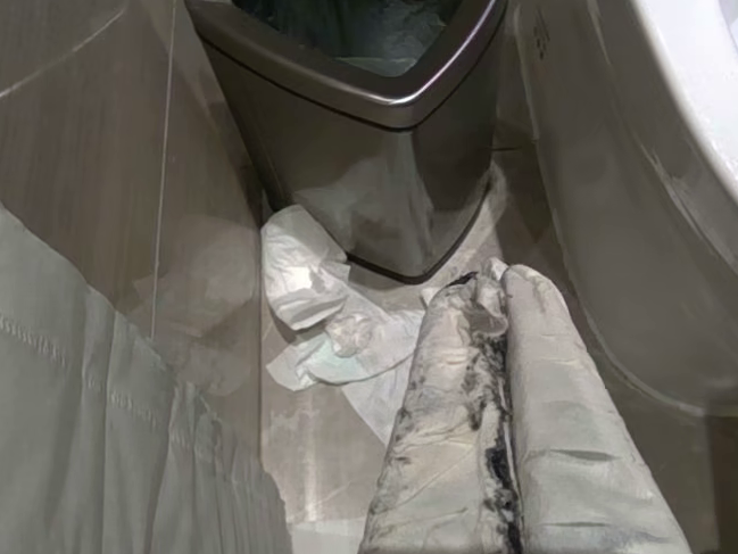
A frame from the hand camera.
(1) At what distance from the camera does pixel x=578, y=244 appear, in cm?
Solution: 75.1 centimetres
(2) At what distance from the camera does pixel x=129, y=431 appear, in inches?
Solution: 8.2 inches
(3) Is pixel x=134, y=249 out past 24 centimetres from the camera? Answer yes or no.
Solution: yes
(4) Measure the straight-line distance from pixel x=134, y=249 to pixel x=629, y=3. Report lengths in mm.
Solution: 345 millimetres
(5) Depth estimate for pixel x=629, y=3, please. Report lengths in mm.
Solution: 417 millimetres
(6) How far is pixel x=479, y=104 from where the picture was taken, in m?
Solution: 0.659 metres
